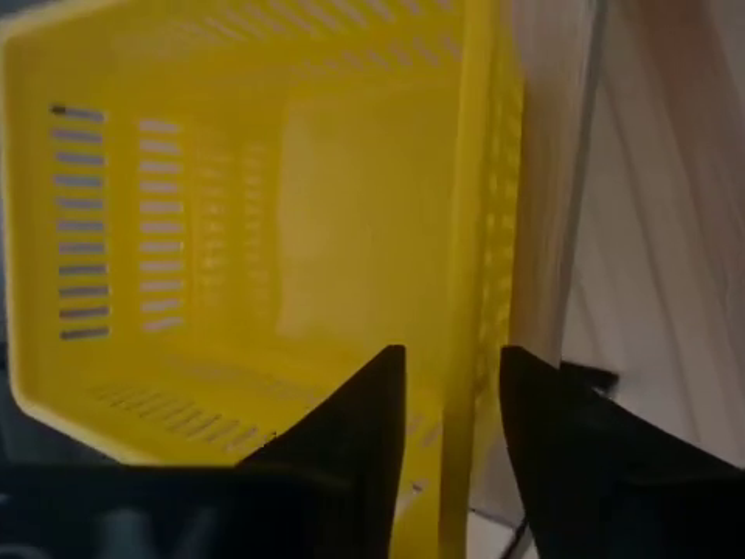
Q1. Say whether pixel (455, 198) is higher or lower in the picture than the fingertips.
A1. higher

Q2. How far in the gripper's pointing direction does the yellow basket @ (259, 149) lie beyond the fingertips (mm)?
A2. 128 millimetres

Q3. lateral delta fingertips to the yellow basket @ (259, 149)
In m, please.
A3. left by 0.079 metres

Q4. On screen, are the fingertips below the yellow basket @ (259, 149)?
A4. yes

